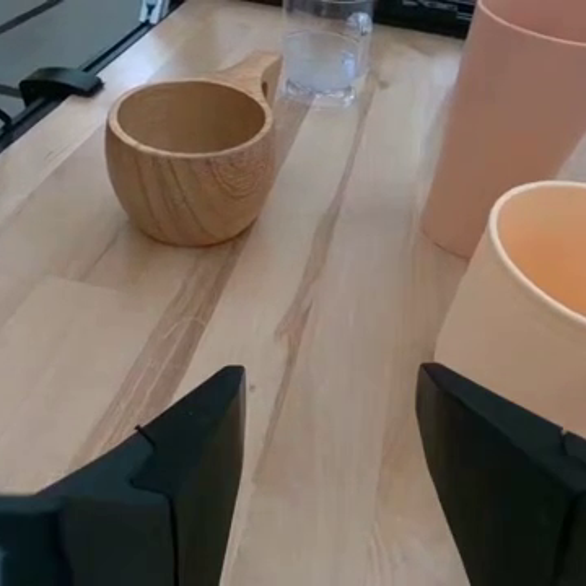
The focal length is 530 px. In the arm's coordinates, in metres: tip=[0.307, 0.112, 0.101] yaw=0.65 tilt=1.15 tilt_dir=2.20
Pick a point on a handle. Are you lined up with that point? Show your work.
Handle: pixel (253, 75)
Where the gripper would land if lowered straight down: (292, 569)
Gap right in the image ≈ -0.026 m
Gap up in the image ≈ 0.258 m
Image right, in the arm's axes = (cos(yaw), sin(yaw)) = (cos(0.65), sin(0.65)) = (0.796, 0.605)
Image up, in the arm's axes = (-sin(yaw), cos(yaw)) = (-0.605, 0.796)
Move = gap right × image right + gap up × image up = -0.026 × (0.796, 0.605) + 0.258 × (-0.605, 0.796) = (-0.177, 0.190) m
Target = tip + move = (0.307, 0.112) + (-0.177, 0.190) = (0.130, 0.302) m
Length of the move = √((-0.177)² + 0.190²) = 0.260 m
Lined up (within 0.02 m)? 0.260 ≥ 0.02, so no
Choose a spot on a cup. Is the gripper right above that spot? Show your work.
Cup: pixel (549, 48)
Where the gripper would land if lowered straight down: (292, 569)
Gap right in the image ≈ 0.102 m
Gap up in the image ≈ 0.166 m
Image right, in the arm's axes = (cos(yaw), sin(yaw)) = (cos(0.65), sin(0.65)) = (0.796, 0.605)
Image up, in the arm's axes = (-sin(yaw), cos(yaw)) = (-0.605, 0.796)
Move = gap right × image right + gap up × image up = 0.102 × (0.796, 0.605) + 0.166 × (-0.605, 0.796) = (-0.019, 0.194) m
Target = tip + move = (0.307, 0.112) + (-0.019, 0.194) = (0.288, 0.306) m
Length of the move = √((-0.019)² + 0.194²) = 0.195 m
Lined up (within 0.02 m)? 0.195 ≥ 0.02, so no
